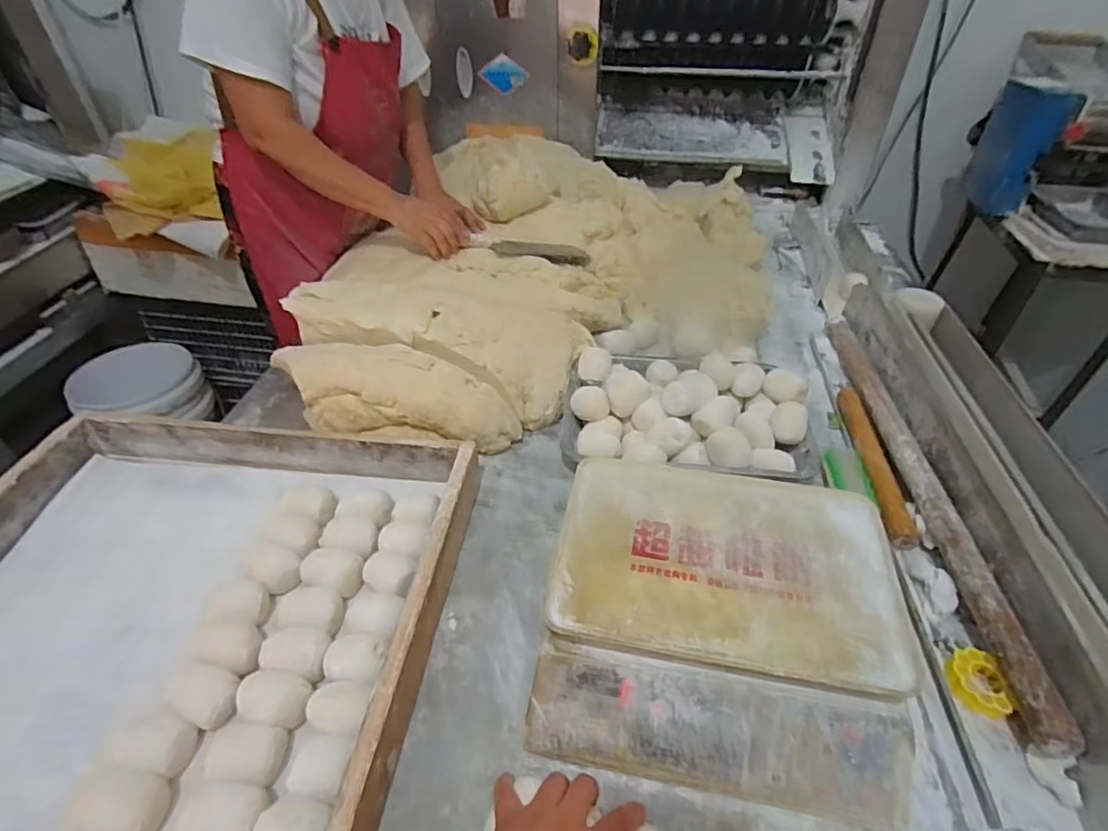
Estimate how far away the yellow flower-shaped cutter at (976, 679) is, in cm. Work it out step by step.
Opposite edges: (965, 648), (994, 720)
Physical size across the view ~ 7.8 cm
Size in pixels = sqrt((994 - 965)**2 + (720 - 648)**2) = 78 px
Focal length ~ 560 px
Depth = focal length * physical size / size in pixels = 560 * 7.8 / 78 = 56.0 cm
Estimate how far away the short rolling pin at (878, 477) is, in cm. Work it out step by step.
Opposite edges: (845, 387), (909, 546)
Physical size across the view ~ 24.3 cm
Size in pixels = sqrt((909 - 845)**2 + (546 - 387)**2) = 171 px
Depth = focal length * physical size / size in pixels = 560 * 24.3 / 171 = 79.6 cm
